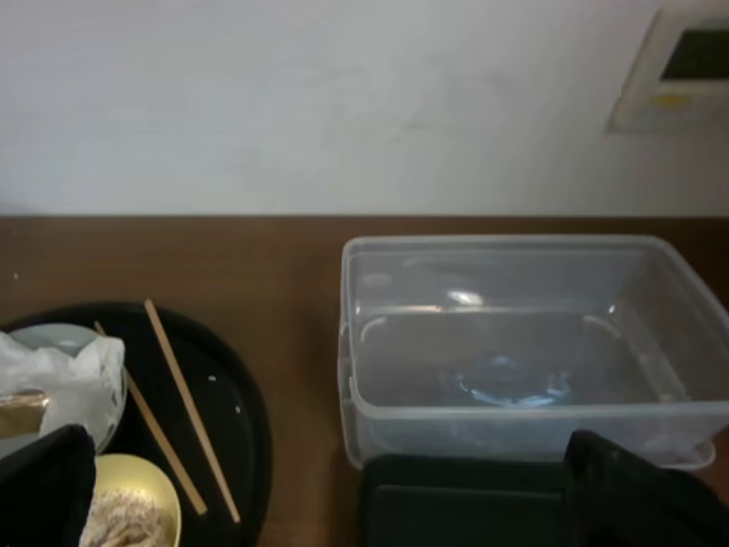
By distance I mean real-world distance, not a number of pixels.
Query: What's the as-the-crow-flies distance from pixel (605,180) to pixel (580,315)?
Result: 20.4 centimeters
Query: Could you tell me how far apart pixel (295,295) and pixel (70,122) really are?
Result: 32.7 centimeters
Query: What's the distance from my viewpoint to pixel (295,295)?
Result: 55.6 centimeters
Query: Which is farther from the spot the photo was taken from, pixel (605,180) or pixel (582,480)?
Result: pixel (605,180)
Query: Estimate depth: pixel (70,122).
Result: 53.9 centimeters
Query: Depth estimate for pixel (187,521), please.
Result: 37.6 centimeters
Query: Please estimate how far pixel (187,521) lies from pixel (322,22).
Result: 47.0 centimeters
Query: What is the depth value of pixel (322,22)?
Result: 48.8 centimeters
